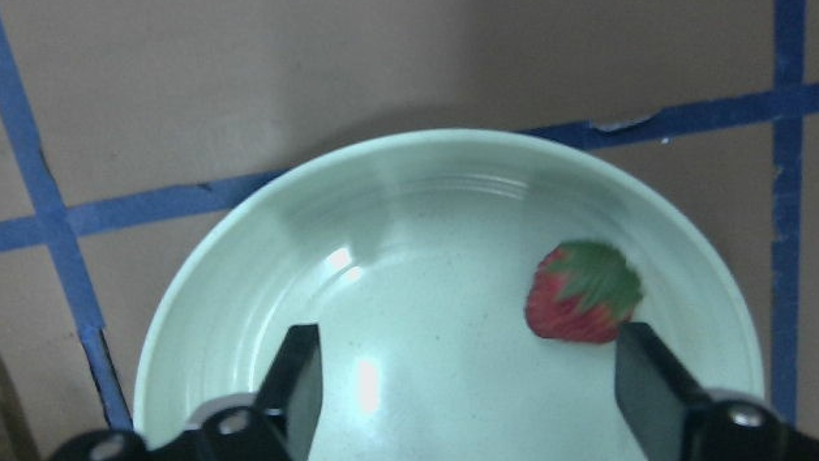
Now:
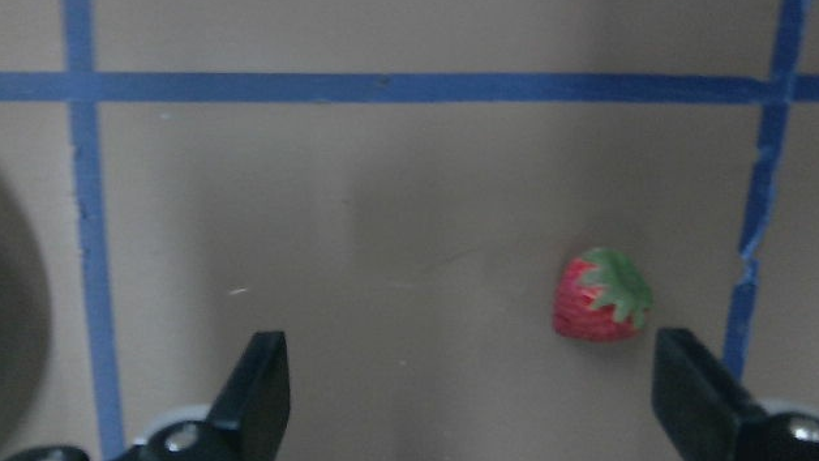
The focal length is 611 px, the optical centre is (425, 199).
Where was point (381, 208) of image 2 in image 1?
out of view
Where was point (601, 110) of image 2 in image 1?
out of view
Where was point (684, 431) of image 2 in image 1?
on the gripper
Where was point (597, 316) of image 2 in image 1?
moved
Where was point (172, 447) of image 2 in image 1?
on the gripper
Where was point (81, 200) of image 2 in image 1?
[784, 221]
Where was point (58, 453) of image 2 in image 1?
on the gripper
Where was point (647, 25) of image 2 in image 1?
out of view
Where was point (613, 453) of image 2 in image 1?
out of view
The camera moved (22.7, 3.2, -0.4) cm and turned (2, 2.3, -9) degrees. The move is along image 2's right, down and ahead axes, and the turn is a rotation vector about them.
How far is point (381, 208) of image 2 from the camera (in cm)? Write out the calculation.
Same point in image 1: out of view, so can't triangulate
Depth by eye ≈ 21.6 cm
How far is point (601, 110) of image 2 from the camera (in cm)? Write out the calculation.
Same point in image 1: out of view, so can't triangulate
Depth by eye ≈ 21.1 cm
